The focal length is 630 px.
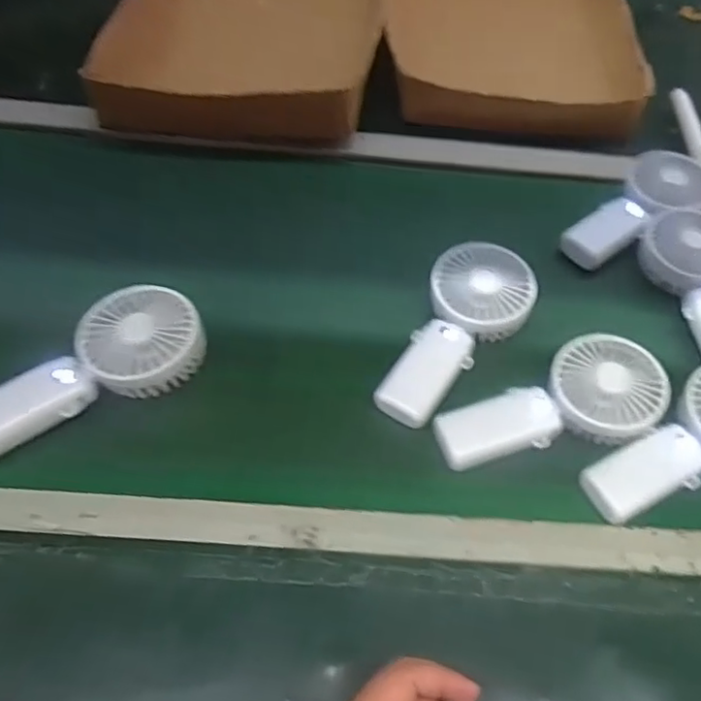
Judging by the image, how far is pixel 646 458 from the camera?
449mm

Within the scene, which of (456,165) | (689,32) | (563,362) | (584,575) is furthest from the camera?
(689,32)

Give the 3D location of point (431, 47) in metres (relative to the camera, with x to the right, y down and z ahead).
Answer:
(0.128, -0.463, 0.950)

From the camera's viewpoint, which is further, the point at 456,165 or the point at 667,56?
the point at 667,56

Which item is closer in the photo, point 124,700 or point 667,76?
point 124,700

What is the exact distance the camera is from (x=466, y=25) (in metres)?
0.95

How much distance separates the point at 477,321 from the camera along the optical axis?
519mm

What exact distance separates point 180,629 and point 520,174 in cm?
55.3

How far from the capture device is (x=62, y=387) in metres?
0.49

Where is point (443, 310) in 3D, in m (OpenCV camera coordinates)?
(0.082, -0.034, 0.529)

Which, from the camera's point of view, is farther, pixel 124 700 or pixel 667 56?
pixel 667 56

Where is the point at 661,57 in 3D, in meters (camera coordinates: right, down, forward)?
(0.477, -0.447, 0.909)

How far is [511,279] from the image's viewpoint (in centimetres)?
52.8

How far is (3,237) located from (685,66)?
3.194ft

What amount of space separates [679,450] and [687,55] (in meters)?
0.73

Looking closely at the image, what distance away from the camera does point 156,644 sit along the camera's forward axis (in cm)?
41.0

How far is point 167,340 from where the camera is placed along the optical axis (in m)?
0.51

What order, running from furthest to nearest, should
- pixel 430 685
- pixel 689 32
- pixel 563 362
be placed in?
pixel 689 32 → pixel 563 362 → pixel 430 685

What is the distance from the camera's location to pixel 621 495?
434mm

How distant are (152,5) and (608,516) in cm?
75.9

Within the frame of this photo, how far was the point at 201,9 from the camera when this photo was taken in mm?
801

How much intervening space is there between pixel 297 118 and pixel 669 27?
2.060 ft

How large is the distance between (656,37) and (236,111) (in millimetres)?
663
